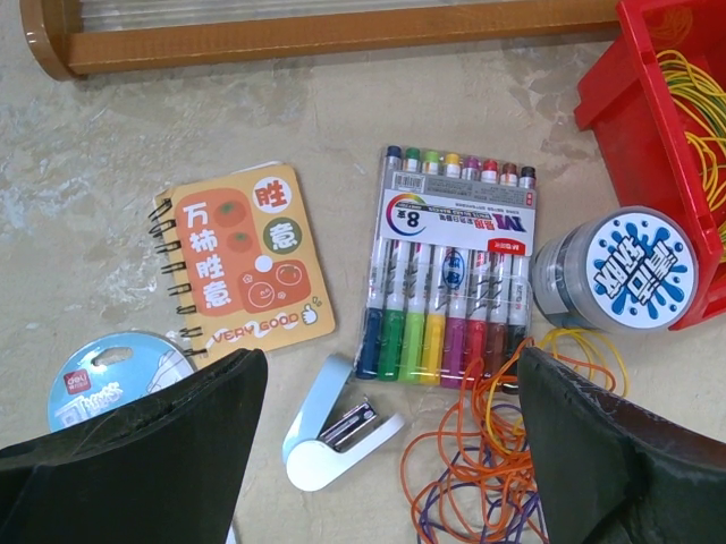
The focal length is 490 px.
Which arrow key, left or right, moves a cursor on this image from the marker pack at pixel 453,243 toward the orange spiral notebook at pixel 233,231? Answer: left
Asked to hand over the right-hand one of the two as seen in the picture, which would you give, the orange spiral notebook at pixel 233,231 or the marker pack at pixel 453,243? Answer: the marker pack
